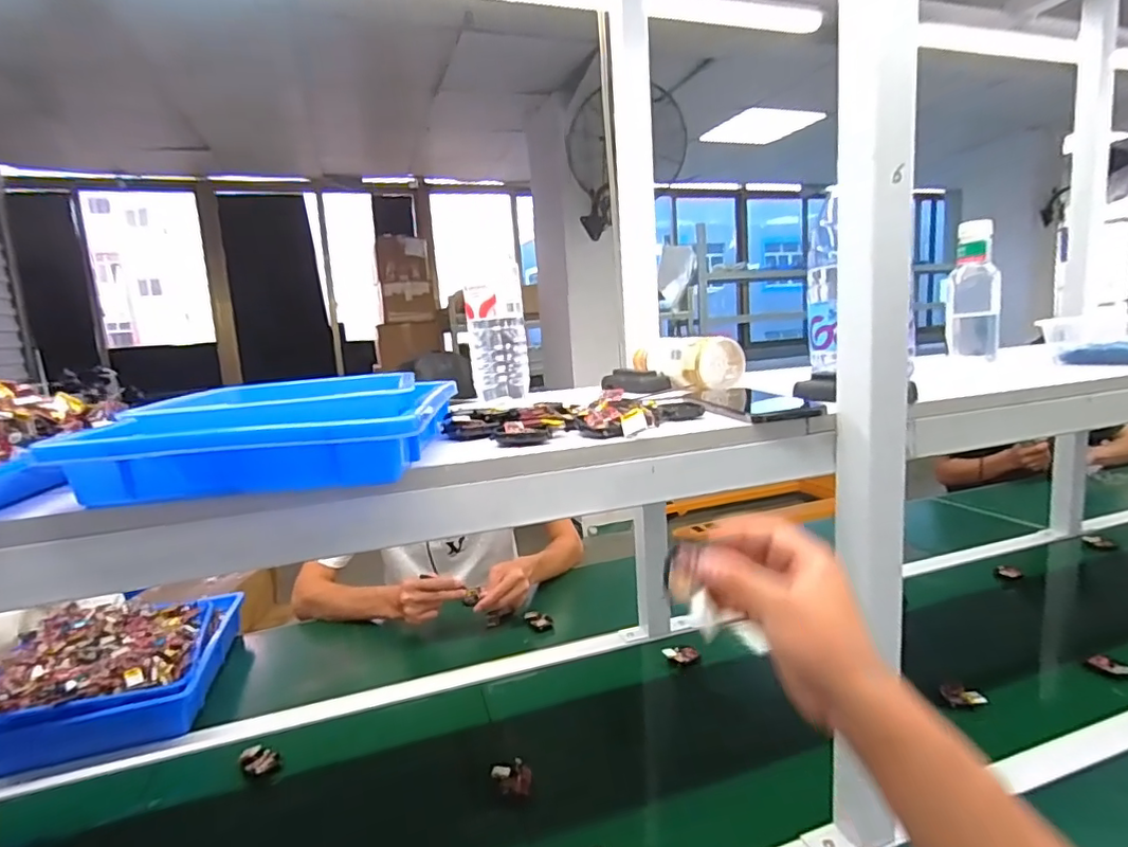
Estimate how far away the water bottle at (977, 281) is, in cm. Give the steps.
Edges: (974, 219), (974, 356)
True span ≈ 20.2 cm
Span in pixels = 356 − 219 = 137 px
Focal length ≈ 600 px
Distance from the camera = focal length × true span / span in pixels = 600 × 20.2 / 137 = 88.5 cm
